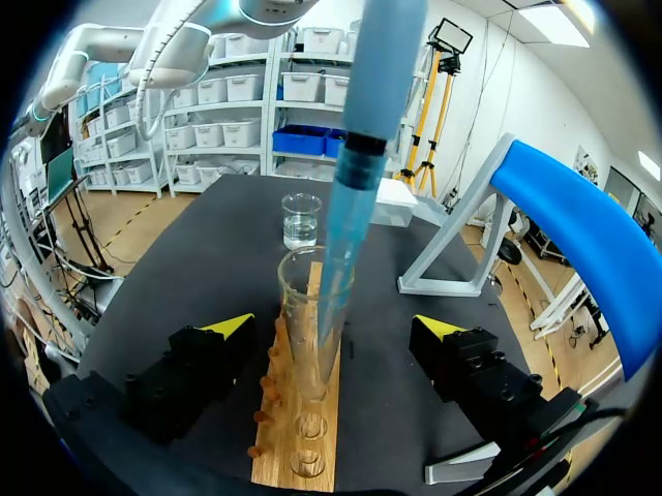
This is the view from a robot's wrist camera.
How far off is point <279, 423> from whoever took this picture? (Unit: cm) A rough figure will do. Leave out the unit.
15
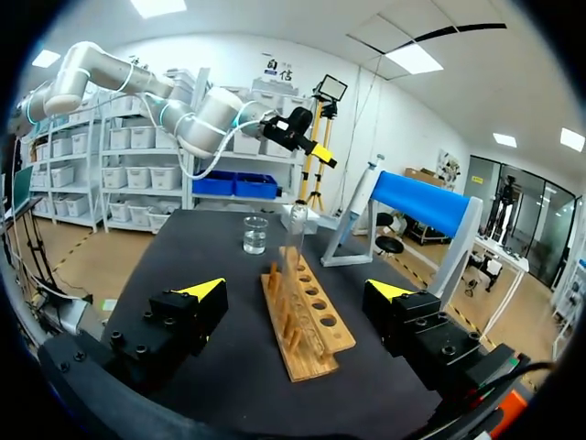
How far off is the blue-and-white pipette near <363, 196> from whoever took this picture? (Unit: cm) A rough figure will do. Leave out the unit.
40
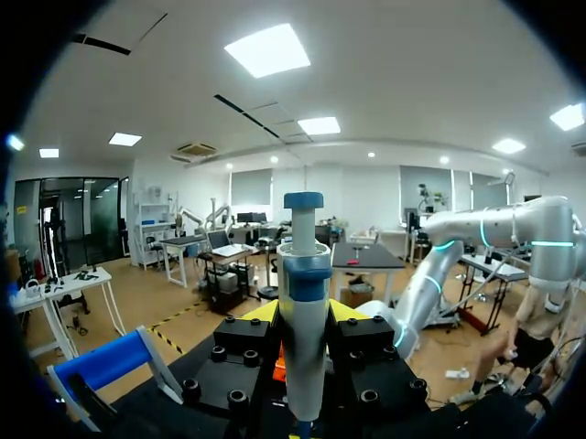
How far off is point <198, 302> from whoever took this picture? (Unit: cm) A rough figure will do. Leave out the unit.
229
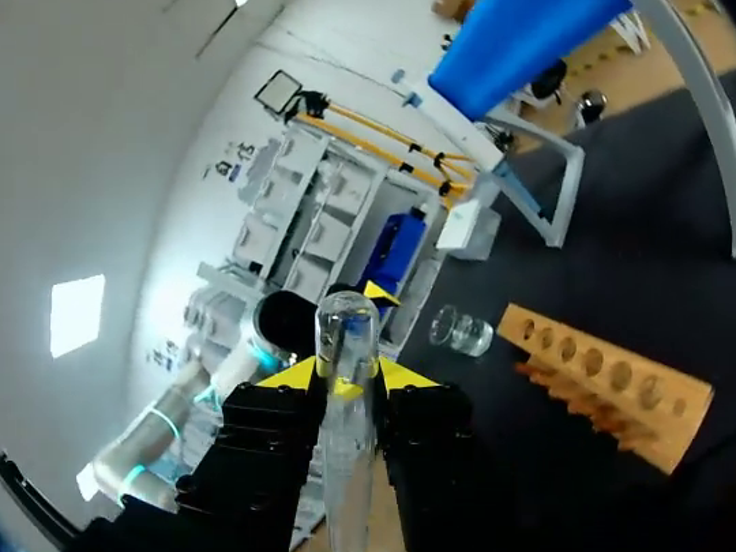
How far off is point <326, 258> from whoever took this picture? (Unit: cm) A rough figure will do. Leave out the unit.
185
